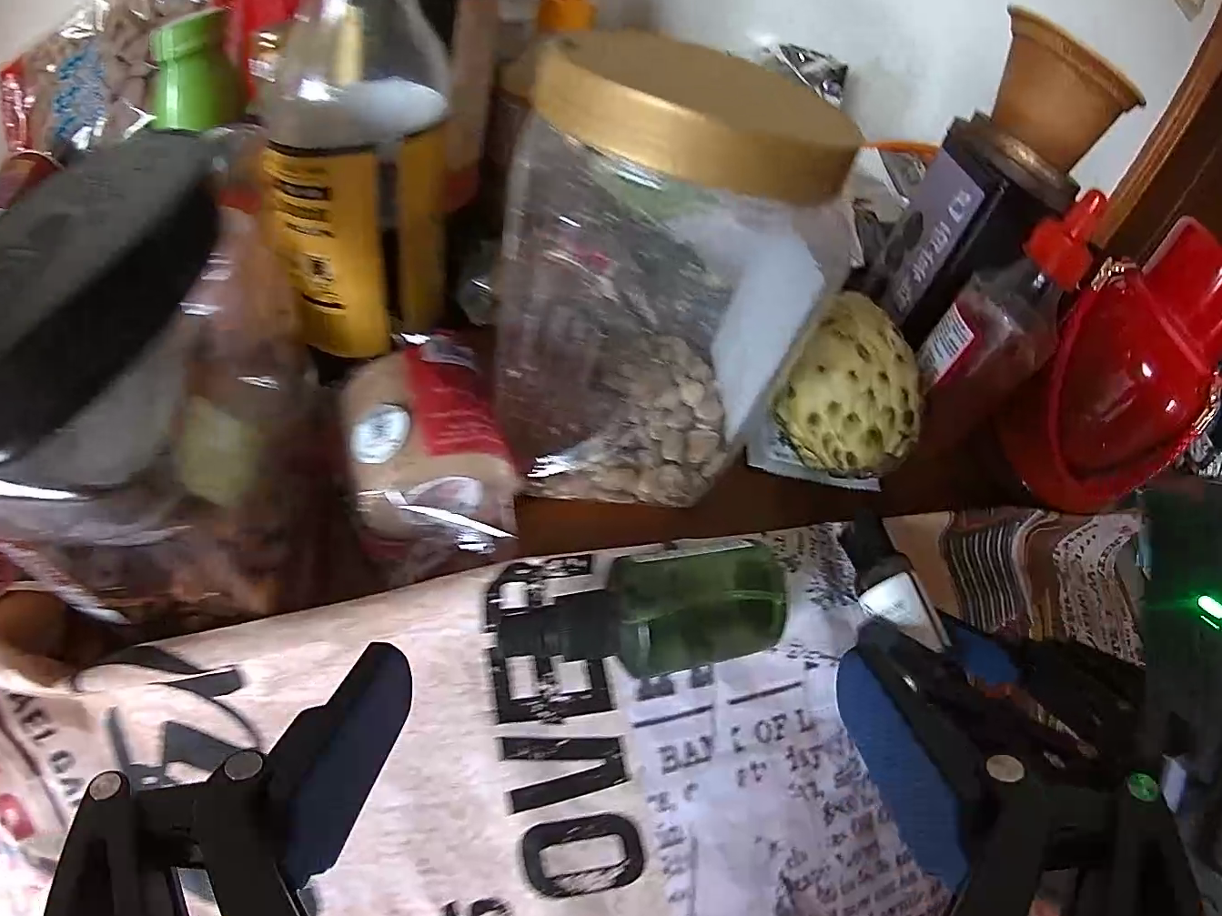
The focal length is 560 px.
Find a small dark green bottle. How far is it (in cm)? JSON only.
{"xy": [704, 602], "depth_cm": 17.5}
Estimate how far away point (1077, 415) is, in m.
0.21
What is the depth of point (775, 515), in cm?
23.3
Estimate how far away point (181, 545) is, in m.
0.11
